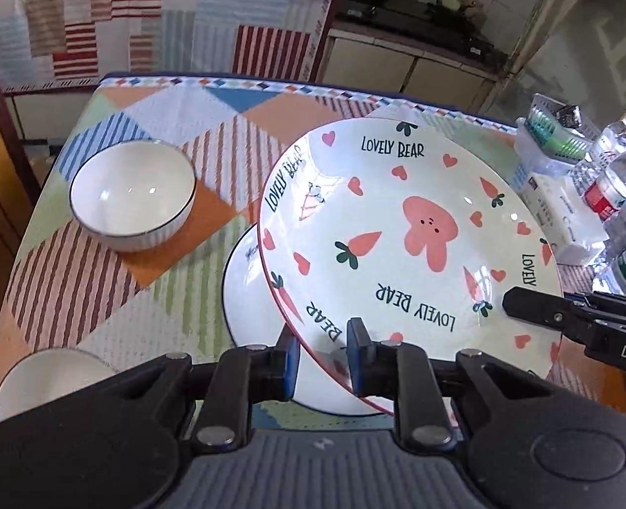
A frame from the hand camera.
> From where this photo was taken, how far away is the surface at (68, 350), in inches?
About 7.9 in
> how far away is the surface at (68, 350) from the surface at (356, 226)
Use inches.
About 8.0 in
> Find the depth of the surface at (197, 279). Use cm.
About 31.7 cm
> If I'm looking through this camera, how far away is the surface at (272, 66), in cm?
About 117.9 cm
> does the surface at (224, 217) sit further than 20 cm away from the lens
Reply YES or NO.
YES
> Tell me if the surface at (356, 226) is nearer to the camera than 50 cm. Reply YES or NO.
YES
